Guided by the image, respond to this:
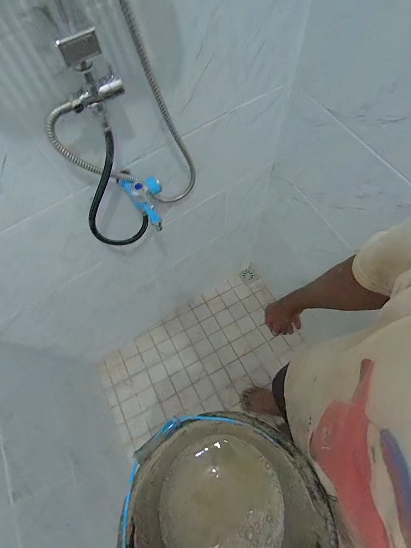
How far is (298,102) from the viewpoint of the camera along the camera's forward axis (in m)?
0.598

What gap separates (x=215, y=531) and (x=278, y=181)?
79.8 centimetres

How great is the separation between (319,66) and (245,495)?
2.619 feet

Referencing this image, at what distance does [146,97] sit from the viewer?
1.467 feet

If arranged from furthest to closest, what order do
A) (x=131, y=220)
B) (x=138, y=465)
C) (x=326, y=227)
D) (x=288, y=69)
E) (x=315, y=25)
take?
(x=326, y=227) > (x=131, y=220) > (x=288, y=69) > (x=315, y=25) > (x=138, y=465)

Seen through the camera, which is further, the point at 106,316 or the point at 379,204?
the point at 106,316

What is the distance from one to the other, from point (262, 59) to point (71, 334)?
976mm

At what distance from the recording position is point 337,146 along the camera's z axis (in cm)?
58.9

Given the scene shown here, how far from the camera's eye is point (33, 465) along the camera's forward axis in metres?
0.582

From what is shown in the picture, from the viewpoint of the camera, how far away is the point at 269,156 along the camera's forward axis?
28.99 inches

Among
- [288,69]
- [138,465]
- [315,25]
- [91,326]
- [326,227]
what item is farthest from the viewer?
[91,326]

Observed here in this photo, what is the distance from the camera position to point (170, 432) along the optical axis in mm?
384

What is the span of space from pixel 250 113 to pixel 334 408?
1.998 feet

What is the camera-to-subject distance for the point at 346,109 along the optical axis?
52.8 centimetres

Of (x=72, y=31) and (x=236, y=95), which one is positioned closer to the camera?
(x=72, y=31)

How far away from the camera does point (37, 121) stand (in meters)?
0.398

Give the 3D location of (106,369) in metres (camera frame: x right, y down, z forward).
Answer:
(-0.400, 0.389, 1.097)

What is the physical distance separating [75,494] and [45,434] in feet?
0.516

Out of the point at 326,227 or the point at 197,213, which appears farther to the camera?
the point at 197,213

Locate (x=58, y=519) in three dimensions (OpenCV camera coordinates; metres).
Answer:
(-0.311, 0.518, 0.571)

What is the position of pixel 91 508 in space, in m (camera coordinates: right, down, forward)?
(-0.288, 0.592, 0.682)

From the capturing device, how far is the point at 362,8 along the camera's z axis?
0.419 m

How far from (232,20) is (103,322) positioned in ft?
3.245
